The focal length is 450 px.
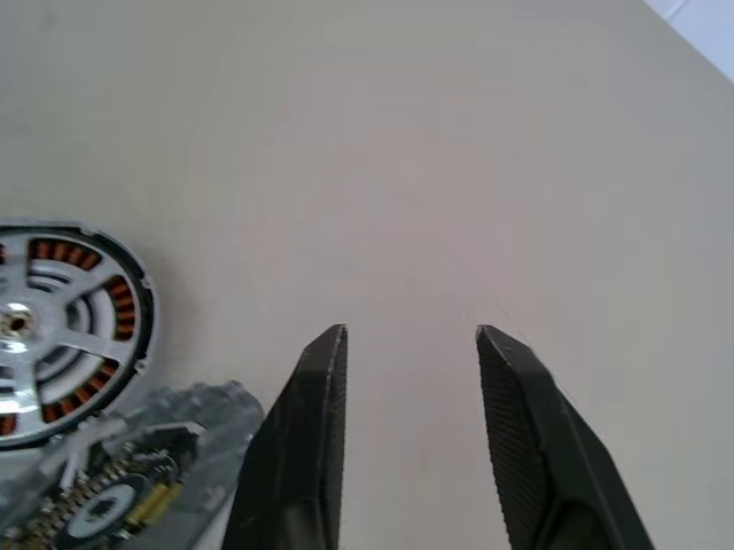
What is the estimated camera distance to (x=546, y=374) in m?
0.077

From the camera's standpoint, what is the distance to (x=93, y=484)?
140 millimetres

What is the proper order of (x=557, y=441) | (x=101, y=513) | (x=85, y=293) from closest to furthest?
(x=557, y=441) → (x=101, y=513) → (x=85, y=293)

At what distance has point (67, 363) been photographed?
15.8cm

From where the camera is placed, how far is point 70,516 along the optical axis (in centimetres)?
13.3

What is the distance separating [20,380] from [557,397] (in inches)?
6.52

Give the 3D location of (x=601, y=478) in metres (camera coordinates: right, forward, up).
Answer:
(0.033, 0.062, -0.029)

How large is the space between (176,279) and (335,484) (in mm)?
152

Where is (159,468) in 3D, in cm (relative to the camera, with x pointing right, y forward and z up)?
(-6.6, 14.6, -6.4)

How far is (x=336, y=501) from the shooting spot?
0.071 metres

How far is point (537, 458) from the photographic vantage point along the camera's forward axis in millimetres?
66

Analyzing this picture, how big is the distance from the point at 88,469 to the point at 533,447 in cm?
14.0

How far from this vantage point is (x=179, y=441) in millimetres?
153

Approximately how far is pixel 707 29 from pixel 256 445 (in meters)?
0.563

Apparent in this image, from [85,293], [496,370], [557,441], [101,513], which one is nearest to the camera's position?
[557,441]

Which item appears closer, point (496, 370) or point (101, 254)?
point (496, 370)

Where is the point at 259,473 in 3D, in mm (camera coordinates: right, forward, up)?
(-14, 64, -29)

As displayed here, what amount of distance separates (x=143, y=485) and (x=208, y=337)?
0.200ft

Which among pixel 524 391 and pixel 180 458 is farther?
pixel 180 458

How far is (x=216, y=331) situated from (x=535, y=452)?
0.150 meters

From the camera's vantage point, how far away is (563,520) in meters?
0.062

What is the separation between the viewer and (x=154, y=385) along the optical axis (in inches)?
6.79

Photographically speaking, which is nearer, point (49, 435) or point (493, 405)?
point (493, 405)
